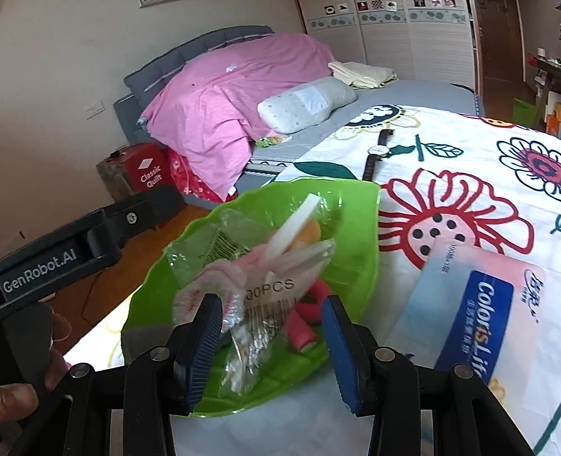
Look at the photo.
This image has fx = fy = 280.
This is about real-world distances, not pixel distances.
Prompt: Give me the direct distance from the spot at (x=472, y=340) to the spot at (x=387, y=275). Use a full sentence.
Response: The estimated distance from the spot at (x=387, y=275) to the spot at (x=472, y=340) is 103 mm.

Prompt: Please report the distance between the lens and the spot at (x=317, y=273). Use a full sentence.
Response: The camera is separated from the spot at (x=317, y=273) by 166 mm.

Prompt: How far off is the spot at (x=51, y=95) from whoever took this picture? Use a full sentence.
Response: The spot at (x=51, y=95) is at a depth of 1246 mm.

